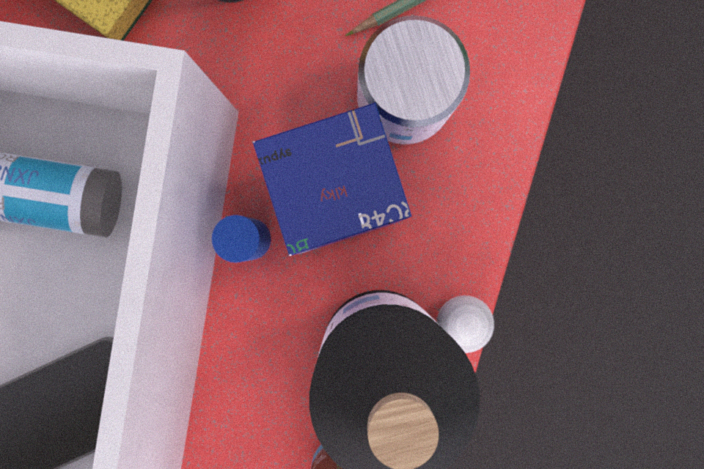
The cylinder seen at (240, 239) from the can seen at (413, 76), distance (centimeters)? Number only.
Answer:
15.9
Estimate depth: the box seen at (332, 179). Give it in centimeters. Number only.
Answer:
49.3
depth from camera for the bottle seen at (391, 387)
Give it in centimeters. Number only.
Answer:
39.5
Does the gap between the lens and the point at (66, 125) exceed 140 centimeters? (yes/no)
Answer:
No.
